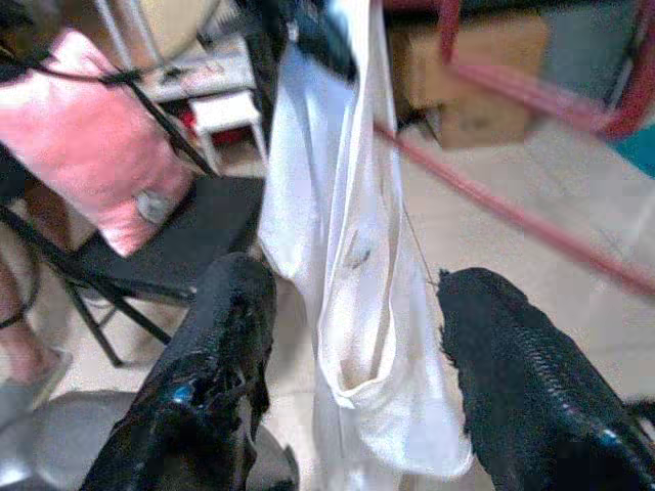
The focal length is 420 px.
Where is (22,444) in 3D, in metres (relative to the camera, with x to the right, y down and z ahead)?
(-0.200, 0.133, 0.269)

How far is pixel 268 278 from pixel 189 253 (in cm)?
82.9

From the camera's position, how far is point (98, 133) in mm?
780

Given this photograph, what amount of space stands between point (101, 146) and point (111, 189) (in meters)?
0.08

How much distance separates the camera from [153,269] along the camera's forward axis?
85.2 centimetres

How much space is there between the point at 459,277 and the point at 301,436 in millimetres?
938

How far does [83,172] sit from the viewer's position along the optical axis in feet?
2.52

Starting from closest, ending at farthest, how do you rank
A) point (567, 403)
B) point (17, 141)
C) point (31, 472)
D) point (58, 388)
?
point (567, 403), point (31, 472), point (17, 141), point (58, 388)

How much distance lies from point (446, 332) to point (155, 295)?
0.83 meters

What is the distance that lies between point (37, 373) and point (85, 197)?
627 millimetres

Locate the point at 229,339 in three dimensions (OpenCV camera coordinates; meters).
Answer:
(-0.016, 0.016, 0.068)

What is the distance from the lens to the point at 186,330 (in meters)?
0.07

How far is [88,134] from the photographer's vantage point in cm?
76.8

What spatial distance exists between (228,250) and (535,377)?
848 mm

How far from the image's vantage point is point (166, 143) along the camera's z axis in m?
0.92

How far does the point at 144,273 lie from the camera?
848 mm

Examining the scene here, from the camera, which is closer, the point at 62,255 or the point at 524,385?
the point at 524,385

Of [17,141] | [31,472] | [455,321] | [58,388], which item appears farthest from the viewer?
[58,388]

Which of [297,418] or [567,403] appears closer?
[567,403]

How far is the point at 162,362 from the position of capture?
0.216 ft

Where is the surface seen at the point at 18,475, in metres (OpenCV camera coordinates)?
(-0.195, 0.148, 0.260)

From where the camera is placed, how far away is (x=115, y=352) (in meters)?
1.10
